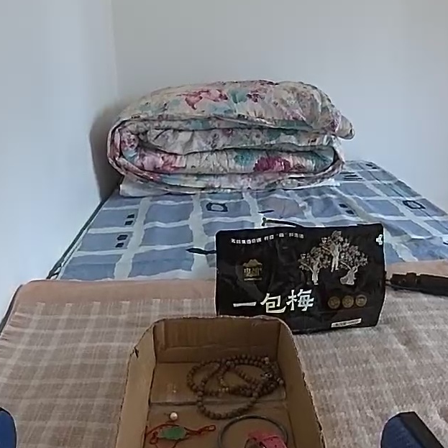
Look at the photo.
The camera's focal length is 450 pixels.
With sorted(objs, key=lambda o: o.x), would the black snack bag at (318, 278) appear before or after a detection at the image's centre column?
after

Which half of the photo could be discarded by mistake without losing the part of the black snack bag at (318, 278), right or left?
left

